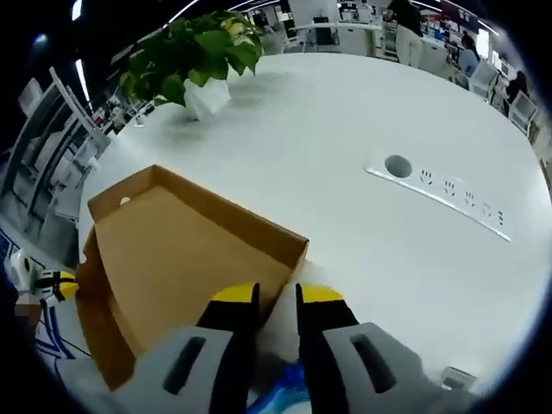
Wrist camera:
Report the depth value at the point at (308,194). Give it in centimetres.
21.9 cm
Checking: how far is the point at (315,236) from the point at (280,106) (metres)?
0.289 m
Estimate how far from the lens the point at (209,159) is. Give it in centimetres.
30.8 cm
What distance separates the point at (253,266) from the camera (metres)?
0.171 m
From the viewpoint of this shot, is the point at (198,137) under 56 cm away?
Yep
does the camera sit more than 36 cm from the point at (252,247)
Nope
